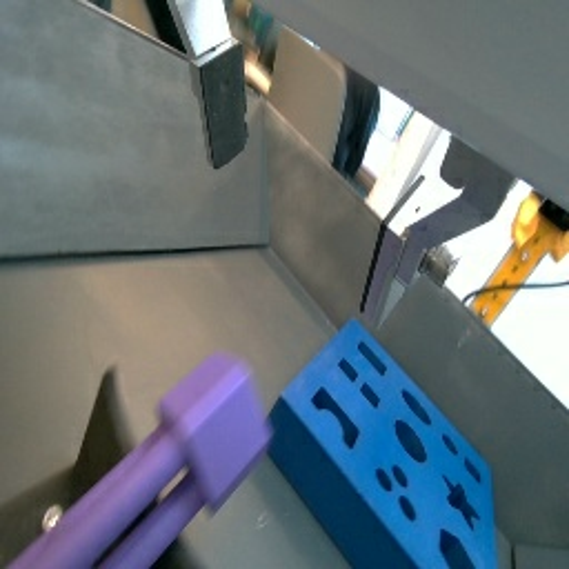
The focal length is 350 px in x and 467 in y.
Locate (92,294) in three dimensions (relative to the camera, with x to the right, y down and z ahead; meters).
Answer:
(-0.182, 0.007, 0.337)

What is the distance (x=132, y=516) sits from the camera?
154 mm

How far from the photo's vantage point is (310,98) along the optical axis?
1241 mm

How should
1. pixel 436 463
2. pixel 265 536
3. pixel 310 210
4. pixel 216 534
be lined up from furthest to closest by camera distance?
1. pixel 310 210
2. pixel 436 463
3. pixel 265 536
4. pixel 216 534

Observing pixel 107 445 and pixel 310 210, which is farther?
pixel 310 210

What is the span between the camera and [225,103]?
154mm

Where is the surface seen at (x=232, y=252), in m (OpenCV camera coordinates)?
(-0.072, -0.038, 0.549)

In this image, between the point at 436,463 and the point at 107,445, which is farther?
the point at 436,463

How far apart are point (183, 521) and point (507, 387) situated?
474 mm

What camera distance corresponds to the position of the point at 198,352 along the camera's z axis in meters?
0.370

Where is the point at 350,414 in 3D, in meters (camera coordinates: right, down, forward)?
(0.074, 0.100, 0.356)

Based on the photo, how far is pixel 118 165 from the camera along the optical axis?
1.299 ft

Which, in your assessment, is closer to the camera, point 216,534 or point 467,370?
point 216,534

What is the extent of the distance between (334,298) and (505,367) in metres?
0.255

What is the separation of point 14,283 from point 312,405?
0.277m

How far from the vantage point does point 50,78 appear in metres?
0.342

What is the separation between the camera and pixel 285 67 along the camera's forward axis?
1312 mm

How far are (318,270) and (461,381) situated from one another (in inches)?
9.85

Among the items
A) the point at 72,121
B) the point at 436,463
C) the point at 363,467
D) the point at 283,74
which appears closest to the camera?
the point at 363,467

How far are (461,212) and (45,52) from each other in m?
0.405

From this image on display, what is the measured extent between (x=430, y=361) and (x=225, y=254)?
330 millimetres

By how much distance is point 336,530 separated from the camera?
307mm

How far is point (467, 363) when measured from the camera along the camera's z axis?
496 mm
